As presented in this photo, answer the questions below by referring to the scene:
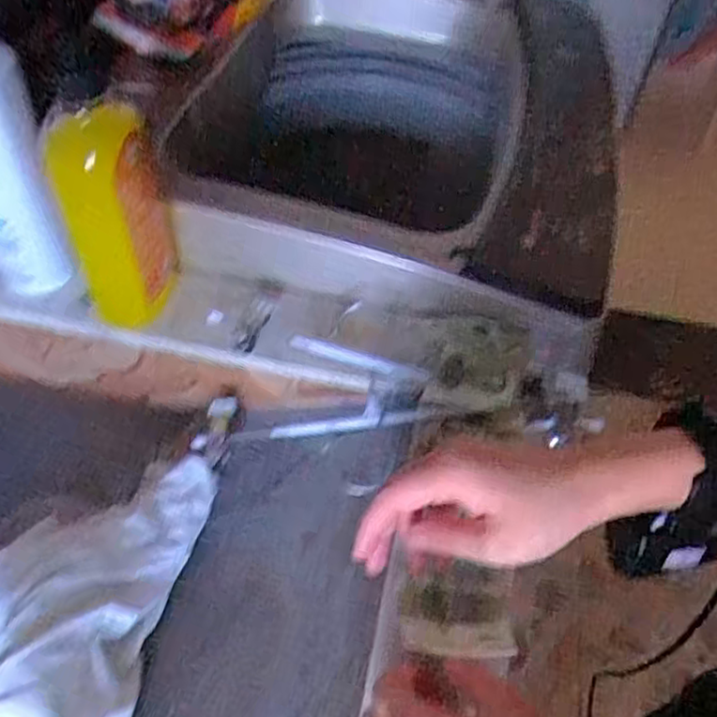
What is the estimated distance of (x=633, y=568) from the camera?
38.6 cm

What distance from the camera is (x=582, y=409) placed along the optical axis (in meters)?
0.48

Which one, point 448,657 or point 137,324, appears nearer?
point 448,657

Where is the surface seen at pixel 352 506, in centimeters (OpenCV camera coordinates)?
(-0.4, 10.4, 48.2)

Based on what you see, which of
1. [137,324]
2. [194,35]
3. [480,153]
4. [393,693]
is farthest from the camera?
[480,153]

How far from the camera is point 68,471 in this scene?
585mm

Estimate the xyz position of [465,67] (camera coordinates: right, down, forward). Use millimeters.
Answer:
(133, -364, 855)

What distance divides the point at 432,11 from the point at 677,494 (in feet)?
2.30

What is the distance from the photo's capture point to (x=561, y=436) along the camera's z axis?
1.608 ft

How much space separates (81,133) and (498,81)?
559 mm

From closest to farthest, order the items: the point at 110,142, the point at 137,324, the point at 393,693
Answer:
the point at 393,693, the point at 110,142, the point at 137,324

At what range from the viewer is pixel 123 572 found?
1.568ft

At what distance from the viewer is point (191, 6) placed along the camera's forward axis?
0.63 m

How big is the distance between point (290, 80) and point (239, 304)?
0.52 m

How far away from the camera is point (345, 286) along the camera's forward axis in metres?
0.56

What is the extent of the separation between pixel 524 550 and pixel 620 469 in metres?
0.06

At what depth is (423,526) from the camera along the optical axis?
0.38m

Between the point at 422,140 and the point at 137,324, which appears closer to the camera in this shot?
the point at 137,324

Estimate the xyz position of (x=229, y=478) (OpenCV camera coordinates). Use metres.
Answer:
(-0.100, 0.093, 0.532)

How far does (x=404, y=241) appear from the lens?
55.8 centimetres

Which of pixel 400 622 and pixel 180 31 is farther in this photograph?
pixel 180 31

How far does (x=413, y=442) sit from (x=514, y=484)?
0.15 m

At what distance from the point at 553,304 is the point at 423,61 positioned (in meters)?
0.48
